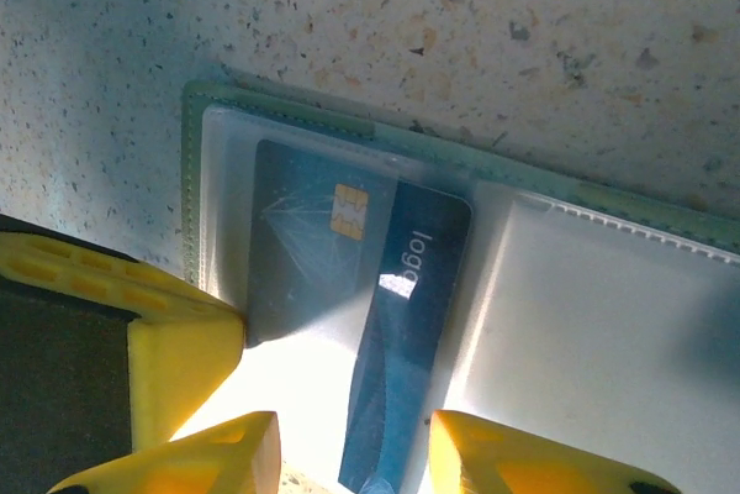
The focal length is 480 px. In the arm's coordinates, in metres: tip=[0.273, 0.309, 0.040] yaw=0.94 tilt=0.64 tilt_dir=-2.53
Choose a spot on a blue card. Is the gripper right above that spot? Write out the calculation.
Blue card: pixel (401, 326)
Where the gripper would land: (406, 388)
Gap right in the picture ≈ -0.001 m
Gap up in the picture ≈ 0.015 m
Picture right, in the arm's axes = (cos(yaw), sin(yaw)) = (cos(0.94), sin(0.94)) = (0.590, 0.808)
Picture up, in the arm's axes = (-sin(yaw), cos(yaw)) = (-0.808, 0.590)
Move = gap right × picture right + gap up × picture up = -0.001 × (0.590, 0.808) + 0.015 × (-0.808, 0.590) = (-0.013, 0.008) m
New position = tip + move = (0.273, 0.309) + (-0.013, 0.008) = (0.260, 0.317) m
Length of the move = √((-0.013)² + 0.008²) = 0.015 m
Lined up (within 0.02 m)? 0.015 < 0.02, so yes
